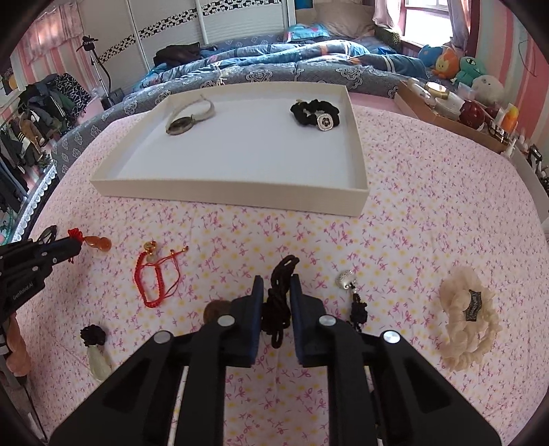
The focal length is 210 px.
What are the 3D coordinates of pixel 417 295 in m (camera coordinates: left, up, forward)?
(-0.111, -0.055, 0.131)

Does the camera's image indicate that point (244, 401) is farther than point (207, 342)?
Yes

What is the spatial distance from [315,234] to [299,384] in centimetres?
11.6

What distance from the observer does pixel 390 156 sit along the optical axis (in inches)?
8.54

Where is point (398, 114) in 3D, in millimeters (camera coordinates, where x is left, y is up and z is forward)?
(-209, 188, 276)

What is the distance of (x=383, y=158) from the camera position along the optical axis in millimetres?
216

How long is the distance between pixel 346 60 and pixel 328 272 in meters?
0.876

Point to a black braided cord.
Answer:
(280, 298)

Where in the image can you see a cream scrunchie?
(468, 323)

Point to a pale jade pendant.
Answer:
(97, 360)

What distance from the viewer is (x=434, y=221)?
16.5 centimetres

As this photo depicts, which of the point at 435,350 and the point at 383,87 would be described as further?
the point at 383,87

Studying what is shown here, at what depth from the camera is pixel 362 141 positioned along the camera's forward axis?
0.235 meters

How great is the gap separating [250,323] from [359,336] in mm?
42

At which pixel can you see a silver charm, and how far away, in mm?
[347, 279], 144 mm

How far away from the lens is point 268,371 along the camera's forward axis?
0.381 feet

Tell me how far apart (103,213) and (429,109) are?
2.064 feet

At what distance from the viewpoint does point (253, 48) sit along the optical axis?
1026 millimetres

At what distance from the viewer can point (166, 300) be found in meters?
0.147

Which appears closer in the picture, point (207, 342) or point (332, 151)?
point (207, 342)

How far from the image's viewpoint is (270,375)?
11.4 centimetres
